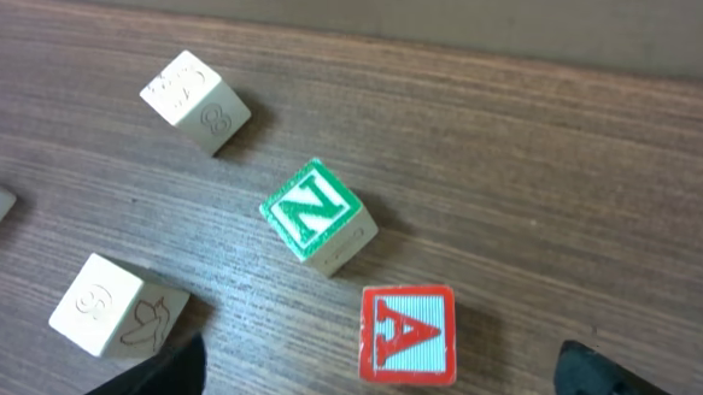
Forward gap along the gripper's axis between gripper tips and the cube at 409,334?
Answer: about 2cm
Find the left/right offset of the cube at 409,334 relative to the tips of the gripper.
Answer: 1cm right
